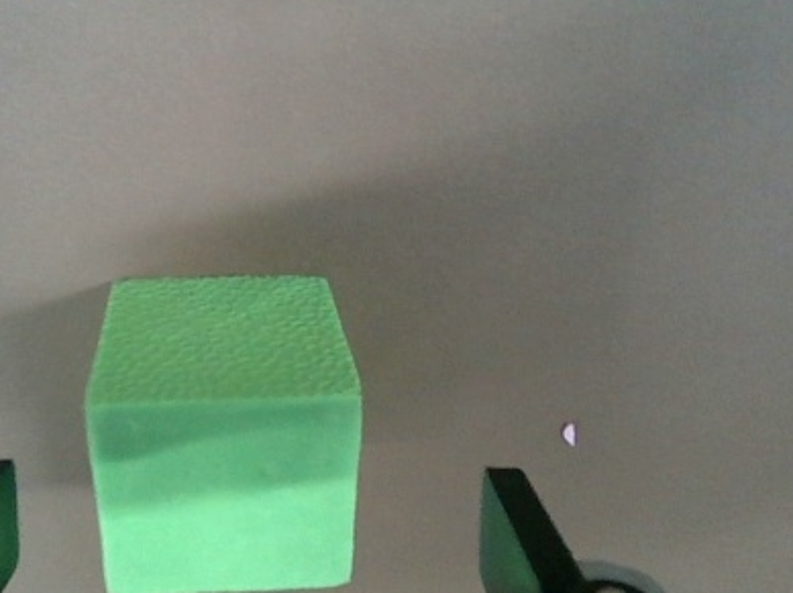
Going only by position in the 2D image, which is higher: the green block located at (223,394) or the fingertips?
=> the green block located at (223,394)
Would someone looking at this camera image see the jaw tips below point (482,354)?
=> yes
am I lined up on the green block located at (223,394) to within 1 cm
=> no
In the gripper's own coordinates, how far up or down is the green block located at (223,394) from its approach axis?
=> up by 2.0 cm
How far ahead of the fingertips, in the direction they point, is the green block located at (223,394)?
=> 1.2 cm
